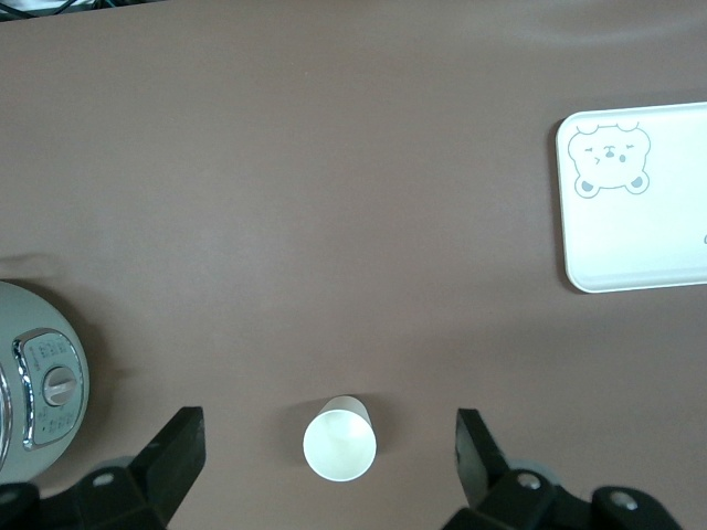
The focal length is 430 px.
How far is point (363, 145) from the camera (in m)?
0.528
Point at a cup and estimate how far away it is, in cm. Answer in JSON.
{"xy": [339, 436], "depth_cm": 45.5}
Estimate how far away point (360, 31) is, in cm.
52.7
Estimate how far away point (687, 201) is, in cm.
52.7
